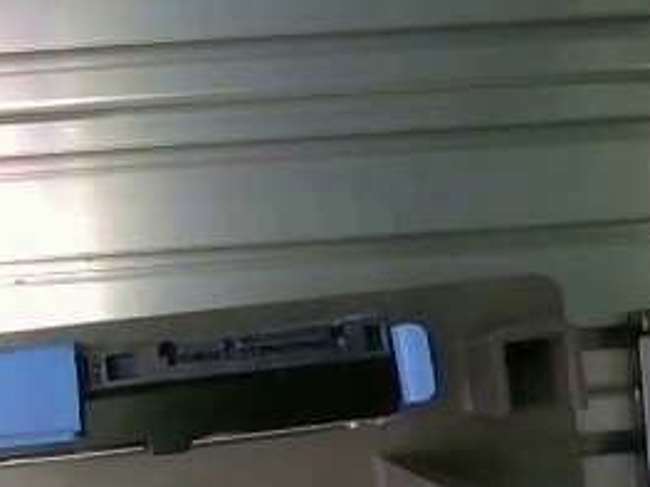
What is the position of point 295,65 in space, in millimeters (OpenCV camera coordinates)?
(-12, -67, 378)

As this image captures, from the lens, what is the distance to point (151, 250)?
36.4cm

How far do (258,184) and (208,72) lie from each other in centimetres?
4.6

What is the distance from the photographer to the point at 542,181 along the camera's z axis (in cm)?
38.2

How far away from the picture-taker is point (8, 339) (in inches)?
13.78

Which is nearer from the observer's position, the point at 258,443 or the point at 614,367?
the point at 258,443

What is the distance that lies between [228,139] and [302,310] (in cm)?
7.0

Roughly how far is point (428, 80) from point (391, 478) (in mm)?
151

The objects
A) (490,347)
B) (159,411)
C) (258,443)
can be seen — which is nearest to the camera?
(159,411)

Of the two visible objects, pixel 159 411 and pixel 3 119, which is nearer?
pixel 159 411

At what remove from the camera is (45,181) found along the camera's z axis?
363 mm

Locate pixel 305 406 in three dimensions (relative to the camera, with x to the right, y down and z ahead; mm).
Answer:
(-4, 35, 209)

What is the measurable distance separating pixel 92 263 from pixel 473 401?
149 mm

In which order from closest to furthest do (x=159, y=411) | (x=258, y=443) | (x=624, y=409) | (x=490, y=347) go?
(x=159, y=411) < (x=490, y=347) < (x=258, y=443) < (x=624, y=409)

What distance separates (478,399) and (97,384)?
177mm

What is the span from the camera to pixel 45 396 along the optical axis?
7.85 inches

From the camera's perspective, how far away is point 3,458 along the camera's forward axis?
0.20 meters

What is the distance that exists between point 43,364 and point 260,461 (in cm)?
16.3

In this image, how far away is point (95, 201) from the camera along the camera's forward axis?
0.36 m

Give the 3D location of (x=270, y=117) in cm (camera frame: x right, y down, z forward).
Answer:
(-2.1, -4.7, 37.5)

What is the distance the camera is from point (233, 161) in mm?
371

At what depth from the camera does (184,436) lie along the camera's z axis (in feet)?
0.68

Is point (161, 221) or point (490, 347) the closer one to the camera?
point (490, 347)
